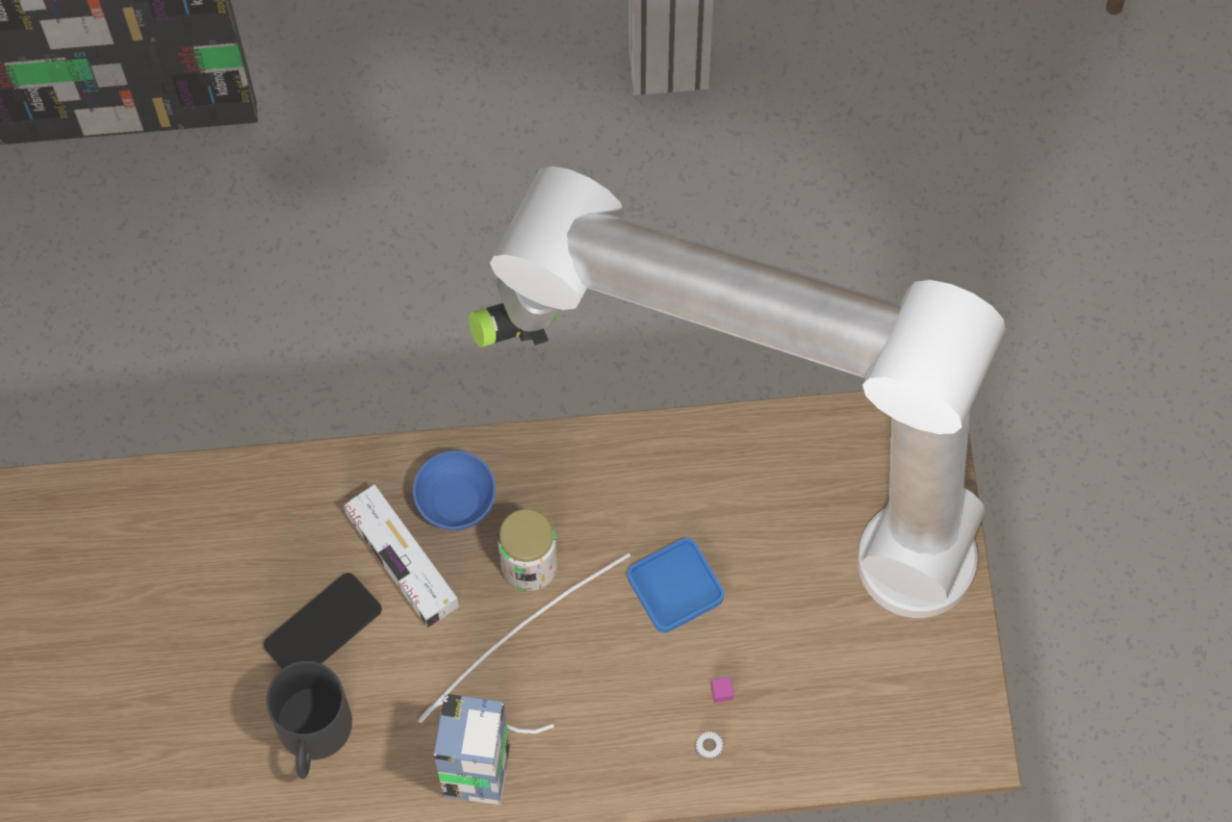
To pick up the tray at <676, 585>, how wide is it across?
approximately 10 cm

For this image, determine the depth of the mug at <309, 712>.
approximately 351 cm

